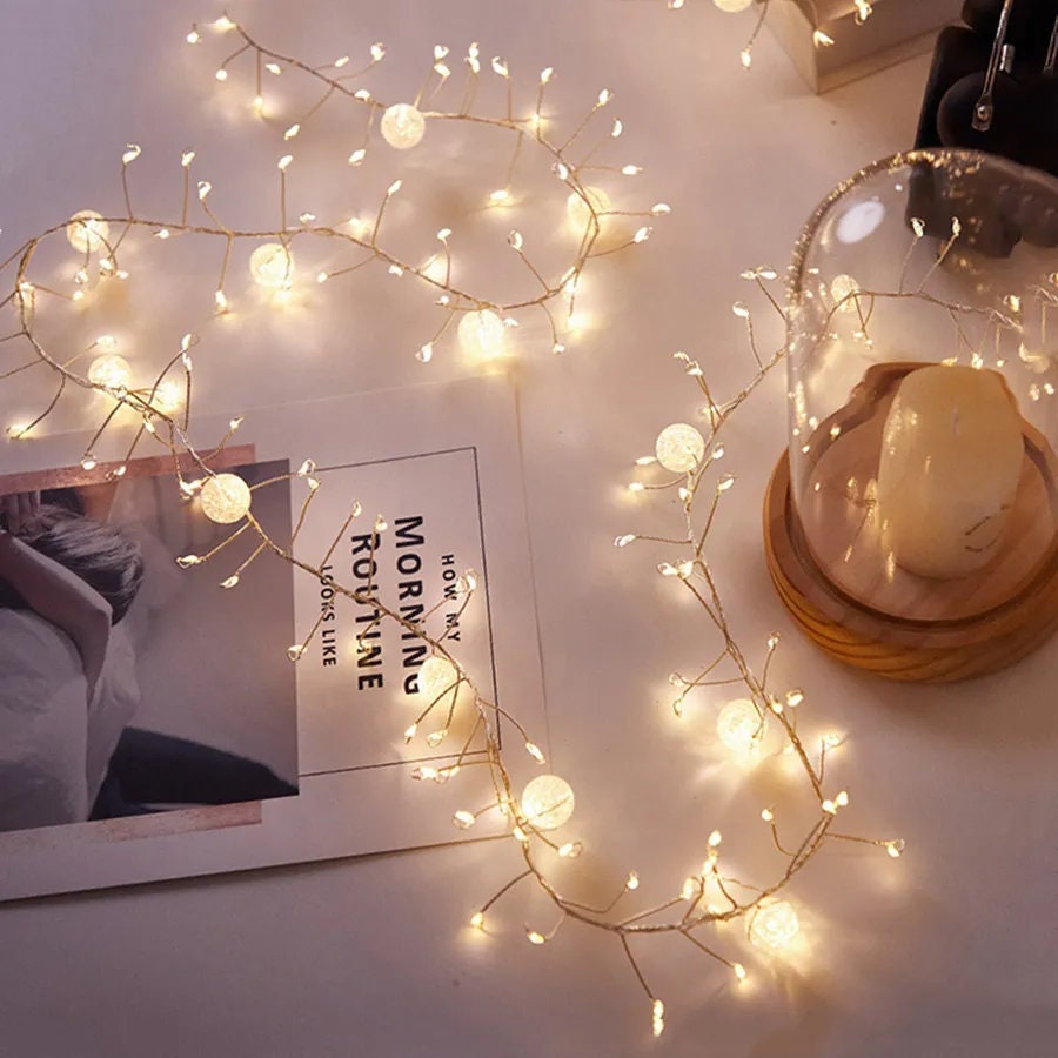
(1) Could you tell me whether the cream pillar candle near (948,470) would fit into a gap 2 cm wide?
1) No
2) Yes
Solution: 1
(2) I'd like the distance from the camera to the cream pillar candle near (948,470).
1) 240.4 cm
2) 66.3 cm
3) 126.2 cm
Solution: 2
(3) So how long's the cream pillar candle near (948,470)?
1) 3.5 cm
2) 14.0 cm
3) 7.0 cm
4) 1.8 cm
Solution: 3
